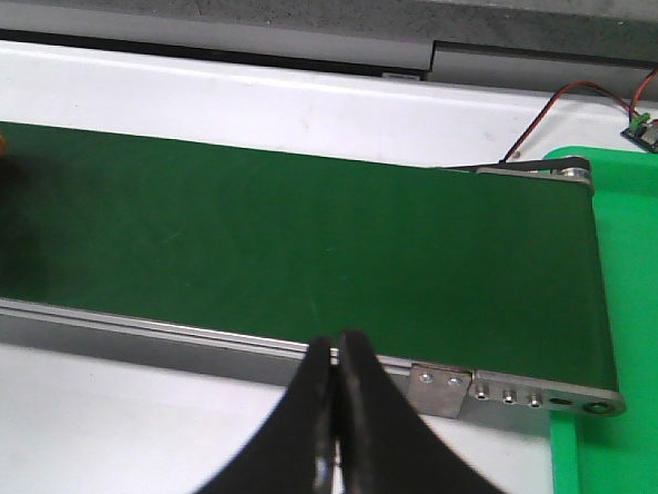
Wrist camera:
Q1. Determine whether the surface at [303, 287] is positioned farther from the camera than the surface at [81, 358]. Reply YES or NO.
A1. NO

Q2. Determine whether the surface at [410, 196] is positioned farther from the camera than the surface at [380, 471]. Reply YES or NO.
A2. YES

Q3. 68 cm: is the surface at [292, 259] farther than that from the camera? Reply YES or NO.
A3. NO

Q4. Depth of the surface at [364, 264] from the viewer in cm? A rough figure will do.
A4. 34 cm

Q5. How far into the scene is the surface at [574, 193], counting from the camera in cm? A rough figure will do.
A5. 37 cm

